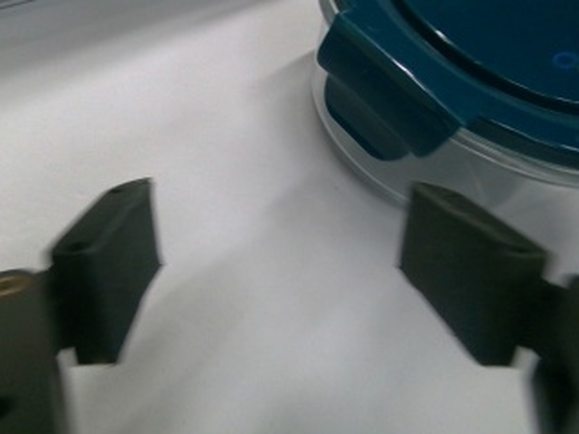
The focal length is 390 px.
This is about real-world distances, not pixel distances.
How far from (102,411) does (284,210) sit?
0.094 metres

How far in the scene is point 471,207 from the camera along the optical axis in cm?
9.3

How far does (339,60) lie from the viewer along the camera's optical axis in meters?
0.126

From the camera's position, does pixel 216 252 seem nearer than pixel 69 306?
No

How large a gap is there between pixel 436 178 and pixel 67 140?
16.4cm

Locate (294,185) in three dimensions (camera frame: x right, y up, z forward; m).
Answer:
(0.002, 0.013, 0.168)

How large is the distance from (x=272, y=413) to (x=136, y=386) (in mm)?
42

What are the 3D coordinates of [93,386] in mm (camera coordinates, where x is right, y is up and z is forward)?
(-58, -50, 111)

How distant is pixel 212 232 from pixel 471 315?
0.305 ft

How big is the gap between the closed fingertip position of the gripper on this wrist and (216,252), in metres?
0.042

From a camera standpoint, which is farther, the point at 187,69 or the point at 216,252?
the point at 187,69

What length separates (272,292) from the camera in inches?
5.57

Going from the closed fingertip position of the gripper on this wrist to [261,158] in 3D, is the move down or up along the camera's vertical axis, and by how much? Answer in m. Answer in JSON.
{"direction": "up", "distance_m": 0.028}

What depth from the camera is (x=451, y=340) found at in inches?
5.96

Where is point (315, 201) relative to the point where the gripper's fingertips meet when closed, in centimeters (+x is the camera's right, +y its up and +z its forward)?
(1.1, 0.8, 5.5)

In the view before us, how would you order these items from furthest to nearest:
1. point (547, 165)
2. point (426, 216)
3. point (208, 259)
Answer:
point (208, 259) → point (547, 165) → point (426, 216)

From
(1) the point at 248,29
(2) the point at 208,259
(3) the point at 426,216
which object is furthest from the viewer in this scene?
(1) the point at 248,29

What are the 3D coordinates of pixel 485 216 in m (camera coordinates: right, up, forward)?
(0.042, 0.000, 0.089)

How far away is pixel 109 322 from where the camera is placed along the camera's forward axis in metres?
0.073

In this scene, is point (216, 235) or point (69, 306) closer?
point (69, 306)

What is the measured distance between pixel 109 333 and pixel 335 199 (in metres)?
0.115

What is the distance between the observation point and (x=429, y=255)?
9.7 cm

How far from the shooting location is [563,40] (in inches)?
5.19

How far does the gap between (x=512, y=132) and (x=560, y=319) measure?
2.51 inches

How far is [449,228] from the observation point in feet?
0.296

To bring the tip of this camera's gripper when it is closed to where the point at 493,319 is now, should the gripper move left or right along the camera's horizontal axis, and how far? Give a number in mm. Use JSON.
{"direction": "right", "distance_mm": 39}

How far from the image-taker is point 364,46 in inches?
4.71
